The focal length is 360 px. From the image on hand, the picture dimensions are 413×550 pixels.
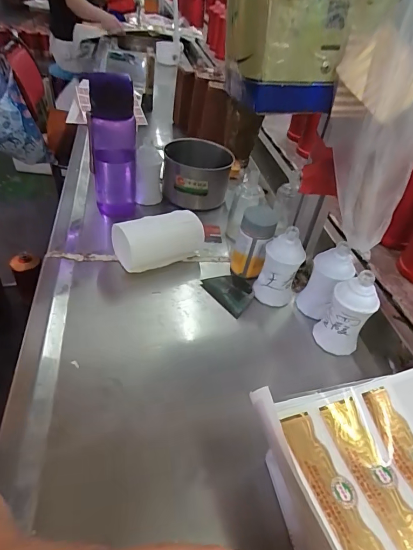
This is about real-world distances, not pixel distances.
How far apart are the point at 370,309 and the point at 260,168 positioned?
21.50 inches

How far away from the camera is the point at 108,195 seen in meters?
0.660

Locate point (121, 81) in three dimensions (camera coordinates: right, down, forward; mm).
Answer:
(-132, -300, 561)

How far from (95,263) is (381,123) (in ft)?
1.382

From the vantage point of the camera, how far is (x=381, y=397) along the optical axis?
36.8cm

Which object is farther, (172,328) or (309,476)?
(172,328)

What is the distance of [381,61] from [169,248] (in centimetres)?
36.0

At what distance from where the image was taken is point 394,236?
2.073ft

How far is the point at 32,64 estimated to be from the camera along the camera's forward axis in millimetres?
1385

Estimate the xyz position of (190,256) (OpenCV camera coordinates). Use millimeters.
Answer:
(-27, -30, 595)

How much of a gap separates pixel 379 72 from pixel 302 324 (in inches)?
12.77

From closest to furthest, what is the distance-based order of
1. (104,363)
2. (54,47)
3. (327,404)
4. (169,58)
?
(327,404) < (104,363) < (169,58) < (54,47)

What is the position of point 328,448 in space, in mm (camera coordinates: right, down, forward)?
(110, 156, 325)

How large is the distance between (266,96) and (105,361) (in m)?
0.371

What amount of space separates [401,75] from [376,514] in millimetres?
385

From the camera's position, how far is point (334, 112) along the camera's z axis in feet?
1.284

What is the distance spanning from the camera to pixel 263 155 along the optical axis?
0.876m

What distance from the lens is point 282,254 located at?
1.615 feet

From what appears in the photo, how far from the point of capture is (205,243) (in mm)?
628

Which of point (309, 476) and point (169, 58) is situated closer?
point (309, 476)

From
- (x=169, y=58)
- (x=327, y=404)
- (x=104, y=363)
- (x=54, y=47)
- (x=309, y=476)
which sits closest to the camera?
(x=309, y=476)

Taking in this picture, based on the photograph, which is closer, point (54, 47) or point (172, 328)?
point (172, 328)

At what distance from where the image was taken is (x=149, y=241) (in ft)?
1.851
